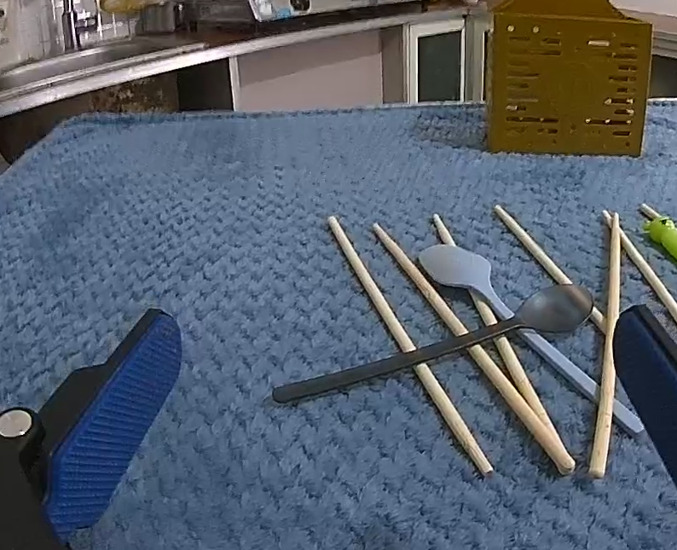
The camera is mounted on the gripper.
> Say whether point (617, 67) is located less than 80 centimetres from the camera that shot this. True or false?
true
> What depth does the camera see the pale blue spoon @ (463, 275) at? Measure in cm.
Around 28.8 centimetres.
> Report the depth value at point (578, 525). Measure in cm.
That's 16.4 centimetres.
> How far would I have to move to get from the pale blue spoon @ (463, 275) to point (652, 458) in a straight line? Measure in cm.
It's about 14.5 centimetres.
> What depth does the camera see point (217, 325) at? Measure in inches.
Roughly 11.1 inches from the viewpoint.
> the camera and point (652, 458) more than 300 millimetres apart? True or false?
false
